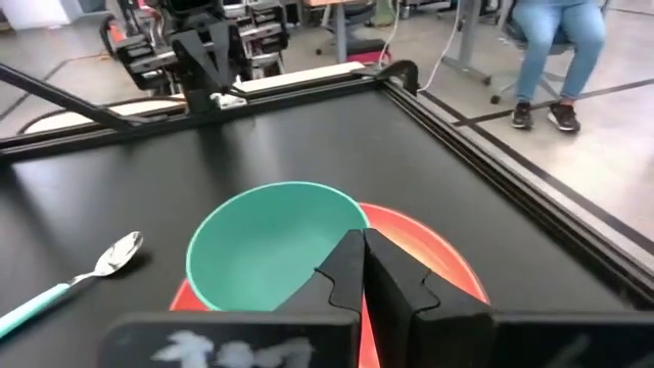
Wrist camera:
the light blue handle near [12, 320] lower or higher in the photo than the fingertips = lower
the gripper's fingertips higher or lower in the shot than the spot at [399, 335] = higher
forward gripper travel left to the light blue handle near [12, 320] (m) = 0.146
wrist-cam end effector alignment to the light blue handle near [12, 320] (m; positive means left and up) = [+0.307, -0.170]
